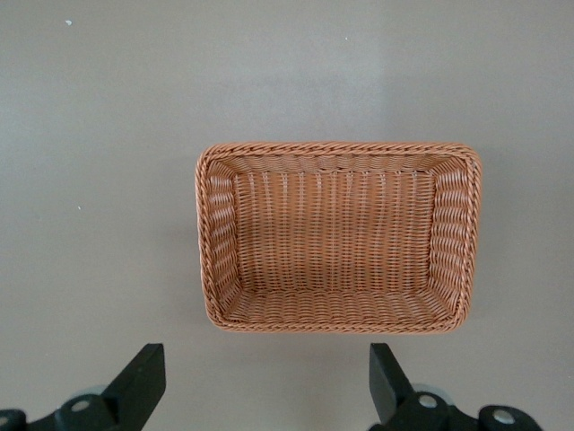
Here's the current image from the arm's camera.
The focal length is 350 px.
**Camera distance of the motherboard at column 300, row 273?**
I can't tell, because I don't see any motherboard.

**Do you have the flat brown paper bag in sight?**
No.

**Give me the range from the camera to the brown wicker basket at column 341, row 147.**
Looking through the camera, the brown wicker basket at column 341, row 147 is about 409 millimeters away.

